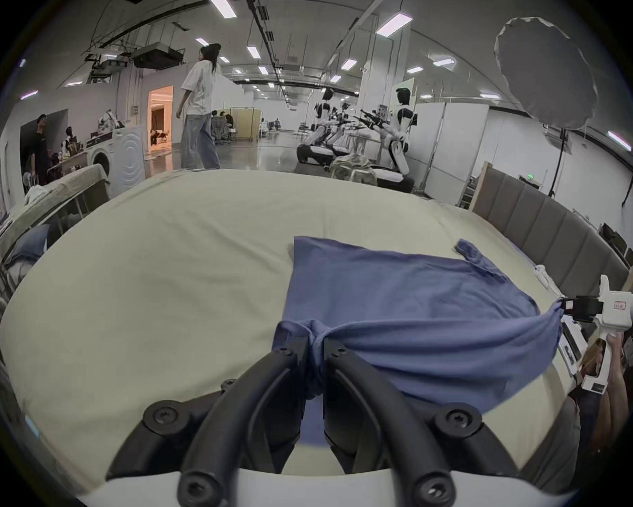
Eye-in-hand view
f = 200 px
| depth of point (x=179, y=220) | 0.420 meters |
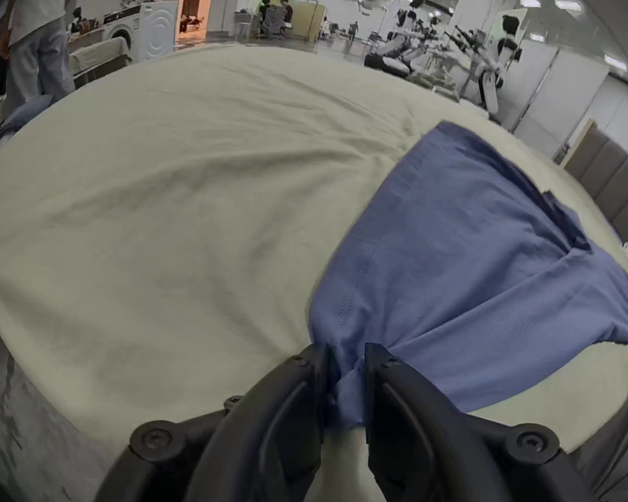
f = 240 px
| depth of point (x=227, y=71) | 0.362 meters |
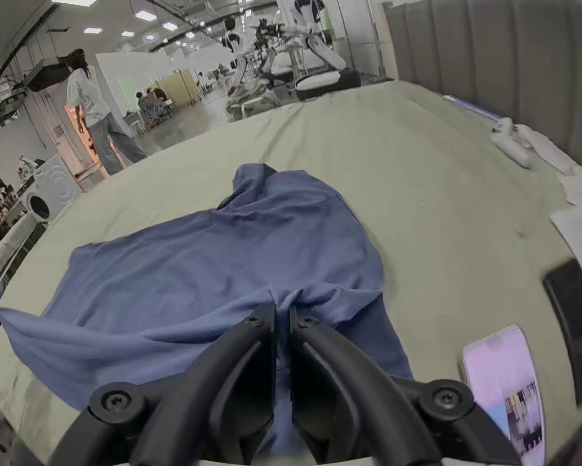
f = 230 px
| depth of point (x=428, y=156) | 0.352 meters |
